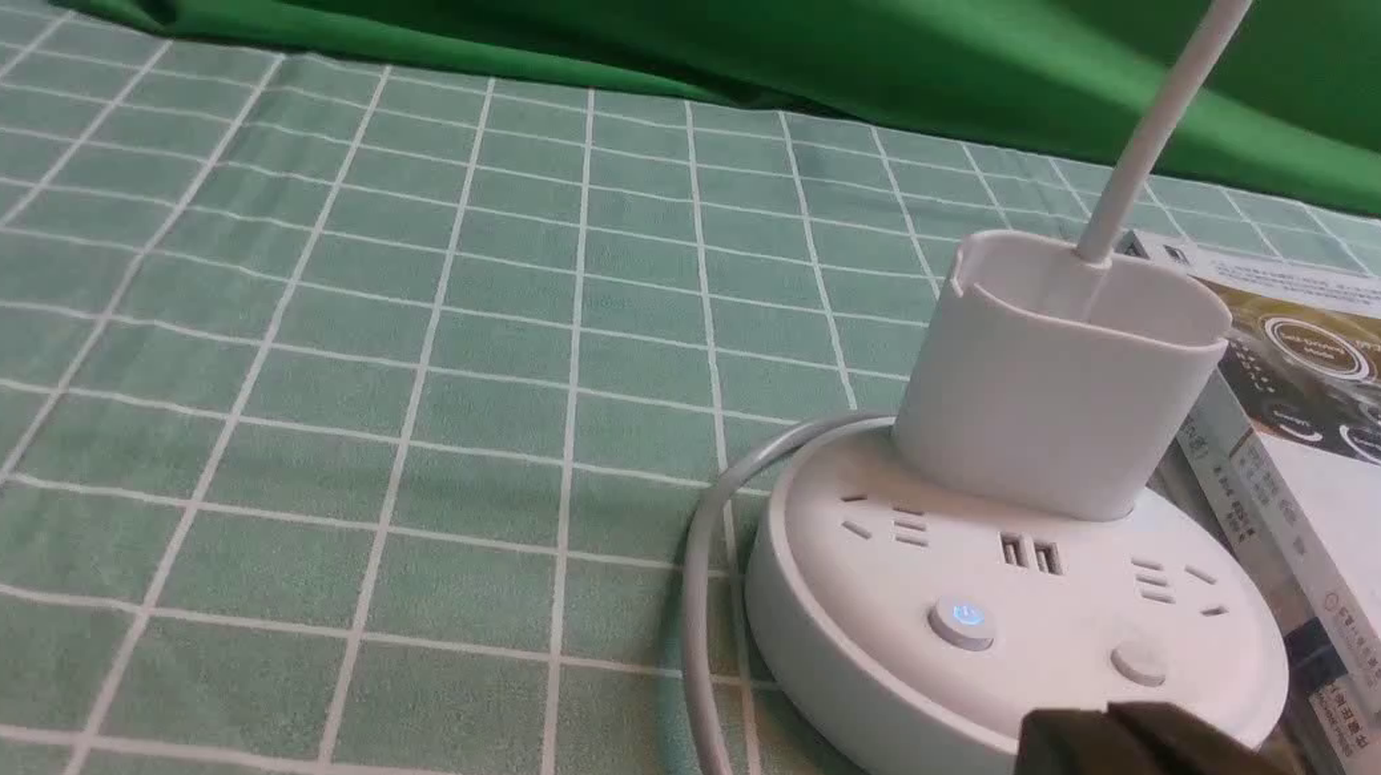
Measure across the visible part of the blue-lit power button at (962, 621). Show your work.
Real size: about 1.6 cm
Edges: (931, 606), (993, 637)
Size in the image = sqrt((993 - 931)^2 + (637 - 606)^2) = 69 px
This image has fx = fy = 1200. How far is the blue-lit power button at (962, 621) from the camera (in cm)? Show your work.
Depth = focal length * real size / size in the image = 1200 * 1.6 / 69 = 27.8 cm
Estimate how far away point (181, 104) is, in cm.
52.3
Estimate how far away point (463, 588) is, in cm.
31.8
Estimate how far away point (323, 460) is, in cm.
35.0
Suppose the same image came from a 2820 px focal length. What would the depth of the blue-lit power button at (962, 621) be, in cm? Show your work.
Depth = focal length * real size / size in the image = 2820 * 1.6 / 69 = 65.4 cm
